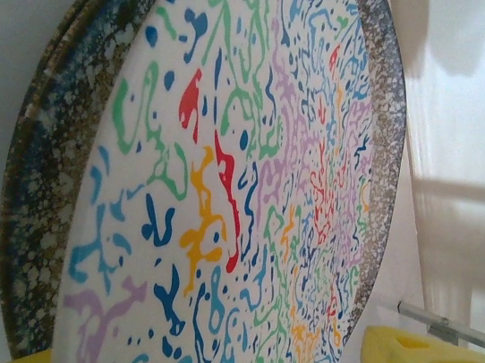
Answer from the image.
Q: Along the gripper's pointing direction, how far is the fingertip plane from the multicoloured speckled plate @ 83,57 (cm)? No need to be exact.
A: 3 cm from the fingertips.
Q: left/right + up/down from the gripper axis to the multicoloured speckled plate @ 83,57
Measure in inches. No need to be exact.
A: The alignment correction needed for the multicoloured speckled plate @ 83,57 in gripper coordinates is 2 in to the left and 3 in up.
